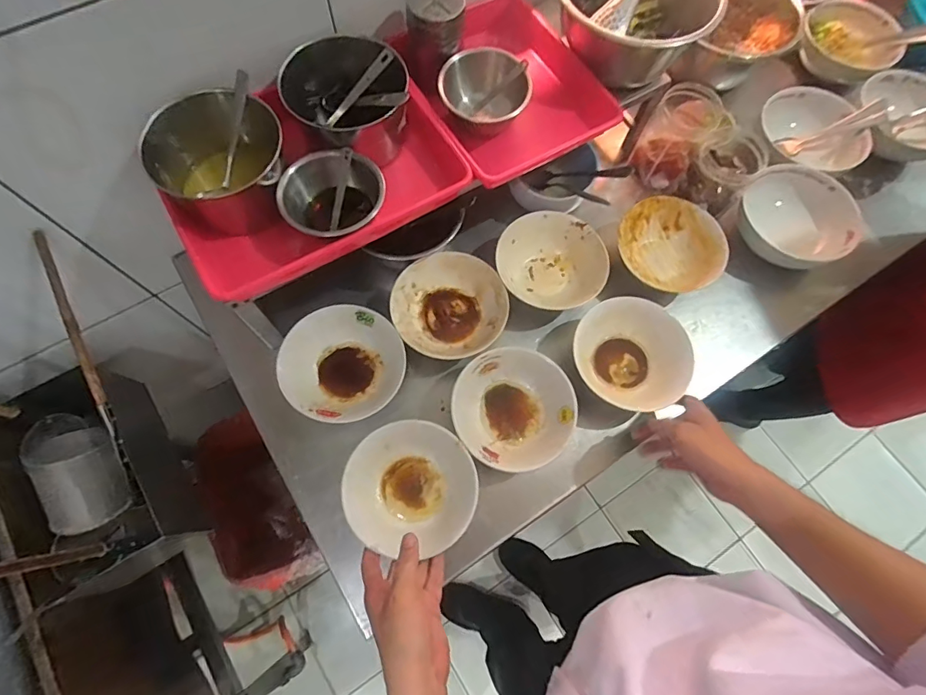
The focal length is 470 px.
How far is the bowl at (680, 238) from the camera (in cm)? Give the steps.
Edges: (617, 243), (728, 243)
True size: about 16.8 cm
Apparent size = 728 - 617 = 111 px
Distance = focal length * true size / apparent size = 470 * 16.8 / 111 = 71.1 cm
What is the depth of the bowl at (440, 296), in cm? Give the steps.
Edges: (389, 305), (509, 305)
True size: about 16.9 cm
Apparent size = 509 - 389 = 120 px
Distance = focal length * true size / apparent size = 470 * 16.9 / 120 = 66.2 cm
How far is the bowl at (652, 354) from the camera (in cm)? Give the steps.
Edges: (573, 354), (694, 354)
True size: about 16.6 cm
Apparent size = 694 - 573 = 121 px
Distance = focal length * true size / apparent size = 470 * 16.6 / 121 = 64.5 cm
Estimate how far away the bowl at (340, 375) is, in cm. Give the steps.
Edges: (275, 366), (407, 366)
True size: about 17.6 cm
Apparent size = 407 - 275 = 132 px
Distance = focal length * true size / apparent size = 470 * 17.6 / 132 = 62.7 cm
